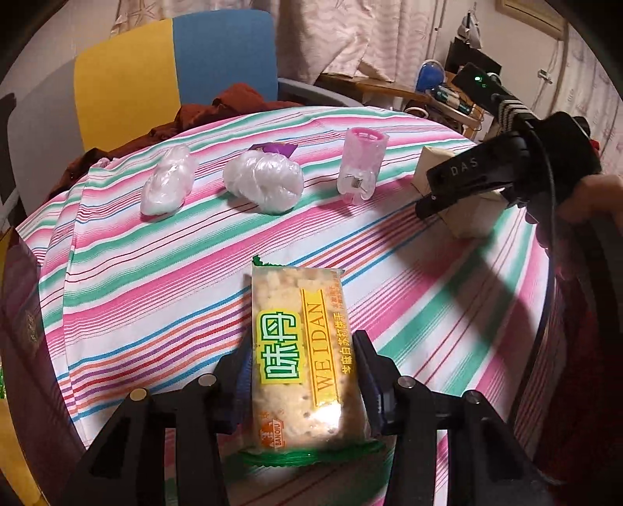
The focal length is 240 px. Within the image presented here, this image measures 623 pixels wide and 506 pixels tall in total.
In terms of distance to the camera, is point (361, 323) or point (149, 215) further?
point (149, 215)

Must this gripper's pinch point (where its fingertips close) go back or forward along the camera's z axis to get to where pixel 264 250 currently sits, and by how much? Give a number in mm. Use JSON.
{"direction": "forward", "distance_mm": 33}

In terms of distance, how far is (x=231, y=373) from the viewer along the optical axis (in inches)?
3.09

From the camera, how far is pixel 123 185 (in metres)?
0.21

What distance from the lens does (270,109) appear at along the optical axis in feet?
1.13

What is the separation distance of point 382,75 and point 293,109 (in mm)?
965

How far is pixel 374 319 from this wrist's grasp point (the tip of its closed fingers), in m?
0.04

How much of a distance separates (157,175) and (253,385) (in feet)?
0.60

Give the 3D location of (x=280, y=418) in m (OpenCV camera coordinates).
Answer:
(-0.010, 0.057, 0.080)

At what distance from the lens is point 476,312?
140mm

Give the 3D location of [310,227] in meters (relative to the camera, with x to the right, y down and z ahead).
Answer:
(0.004, -0.034, 0.181)

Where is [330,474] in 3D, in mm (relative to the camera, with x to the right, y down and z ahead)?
(11, 93, 80)

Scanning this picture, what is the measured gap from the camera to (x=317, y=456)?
0.07 metres

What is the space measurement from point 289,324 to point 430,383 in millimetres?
86

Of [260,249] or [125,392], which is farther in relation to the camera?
[260,249]

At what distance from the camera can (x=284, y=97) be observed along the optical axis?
751mm

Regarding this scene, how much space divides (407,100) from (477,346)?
1154 millimetres

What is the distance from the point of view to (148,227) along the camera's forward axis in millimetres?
168

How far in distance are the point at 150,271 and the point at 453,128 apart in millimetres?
2065

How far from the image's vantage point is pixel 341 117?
1.138 feet

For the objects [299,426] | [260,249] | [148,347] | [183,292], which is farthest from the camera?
[260,249]

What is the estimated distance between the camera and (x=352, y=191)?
0.18 meters

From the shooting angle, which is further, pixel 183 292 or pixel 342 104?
pixel 342 104

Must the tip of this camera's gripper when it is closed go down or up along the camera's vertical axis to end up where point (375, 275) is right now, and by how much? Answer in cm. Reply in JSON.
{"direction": "up", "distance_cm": 3.2}

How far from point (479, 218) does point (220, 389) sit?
22.9 cm

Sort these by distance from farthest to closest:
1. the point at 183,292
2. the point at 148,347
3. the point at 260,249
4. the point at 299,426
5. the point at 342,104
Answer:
the point at 342,104, the point at 260,249, the point at 183,292, the point at 148,347, the point at 299,426

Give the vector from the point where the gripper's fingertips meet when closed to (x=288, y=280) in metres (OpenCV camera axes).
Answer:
(-0.009, -0.031, -0.010)
